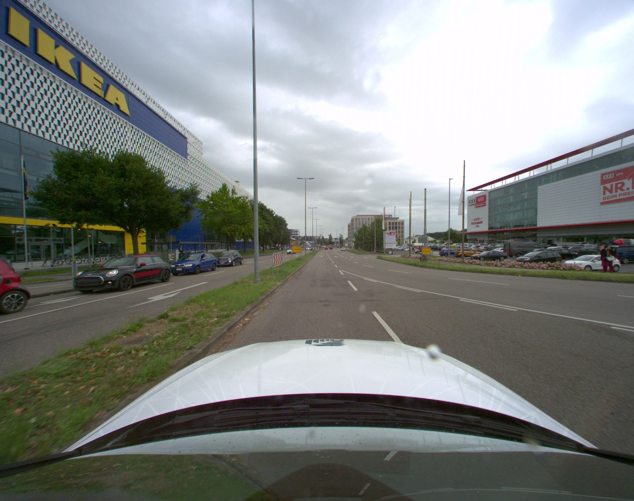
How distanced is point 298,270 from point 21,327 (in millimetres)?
12956

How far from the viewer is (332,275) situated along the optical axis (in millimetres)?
14241

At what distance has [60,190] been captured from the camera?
19377 mm

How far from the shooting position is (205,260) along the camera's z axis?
16.6 metres

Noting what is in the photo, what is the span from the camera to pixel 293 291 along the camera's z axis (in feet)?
28.7

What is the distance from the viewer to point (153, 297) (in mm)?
7803

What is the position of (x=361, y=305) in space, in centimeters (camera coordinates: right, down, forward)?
(112, 156, 661)

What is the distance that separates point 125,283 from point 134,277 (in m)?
0.56

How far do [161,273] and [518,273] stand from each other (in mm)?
19636

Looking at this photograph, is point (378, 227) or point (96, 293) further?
point (378, 227)

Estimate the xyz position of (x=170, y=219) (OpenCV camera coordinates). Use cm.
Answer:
(-1537, -295, 2416)

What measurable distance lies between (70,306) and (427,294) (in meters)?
11.1

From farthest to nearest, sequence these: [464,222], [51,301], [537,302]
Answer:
[464,222]
[51,301]
[537,302]

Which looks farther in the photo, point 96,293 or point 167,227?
point 167,227

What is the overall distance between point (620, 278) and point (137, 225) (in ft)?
115

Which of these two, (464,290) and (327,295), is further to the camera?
(464,290)

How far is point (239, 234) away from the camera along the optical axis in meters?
56.4

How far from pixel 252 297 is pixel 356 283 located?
5.53 metres

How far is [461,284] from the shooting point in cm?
1054

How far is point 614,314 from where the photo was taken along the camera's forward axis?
545cm

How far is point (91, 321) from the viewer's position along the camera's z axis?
5300mm

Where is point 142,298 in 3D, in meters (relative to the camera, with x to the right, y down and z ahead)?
(-5.88, 1.61, 7.78)

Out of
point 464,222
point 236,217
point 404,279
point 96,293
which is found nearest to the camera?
point 96,293
